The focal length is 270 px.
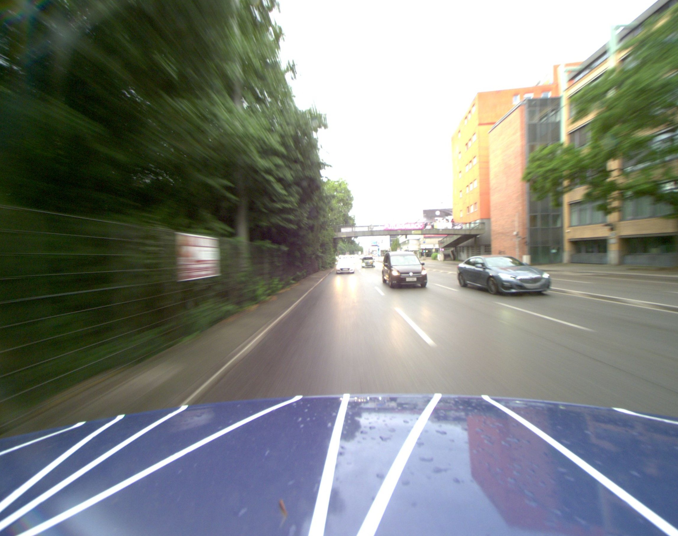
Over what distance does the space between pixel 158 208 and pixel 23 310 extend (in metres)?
2.70

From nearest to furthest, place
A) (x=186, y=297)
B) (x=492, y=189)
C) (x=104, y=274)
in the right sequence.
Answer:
(x=104, y=274) < (x=186, y=297) < (x=492, y=189)

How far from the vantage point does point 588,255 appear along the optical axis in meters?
28.1

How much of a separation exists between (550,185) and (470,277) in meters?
16.4

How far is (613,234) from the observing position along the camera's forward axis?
24781mm

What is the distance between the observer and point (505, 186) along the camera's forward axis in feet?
113

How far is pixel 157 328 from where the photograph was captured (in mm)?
6099

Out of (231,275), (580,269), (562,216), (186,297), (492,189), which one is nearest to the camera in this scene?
(186,297)

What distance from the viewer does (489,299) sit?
9.47m

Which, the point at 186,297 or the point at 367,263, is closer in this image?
the point at 186,297

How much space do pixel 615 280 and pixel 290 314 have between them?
17.3m

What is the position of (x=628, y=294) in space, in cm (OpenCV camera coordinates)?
(1032, 94, 932)

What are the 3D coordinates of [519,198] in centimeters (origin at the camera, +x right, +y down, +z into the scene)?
(2194, -843, 3167)

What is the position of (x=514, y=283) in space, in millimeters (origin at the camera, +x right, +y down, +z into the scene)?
(6683, 559, 10038)

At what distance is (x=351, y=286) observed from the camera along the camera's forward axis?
50.3ft

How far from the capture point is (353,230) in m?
41.9

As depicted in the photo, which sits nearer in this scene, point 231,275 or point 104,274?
point 104,274

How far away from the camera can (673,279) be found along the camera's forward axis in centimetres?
1401

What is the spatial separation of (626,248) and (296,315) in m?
32.9

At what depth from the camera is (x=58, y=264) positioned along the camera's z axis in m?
3.60

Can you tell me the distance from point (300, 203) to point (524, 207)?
31.1m

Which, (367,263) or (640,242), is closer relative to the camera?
(640,242)

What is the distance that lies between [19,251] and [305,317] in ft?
19.2
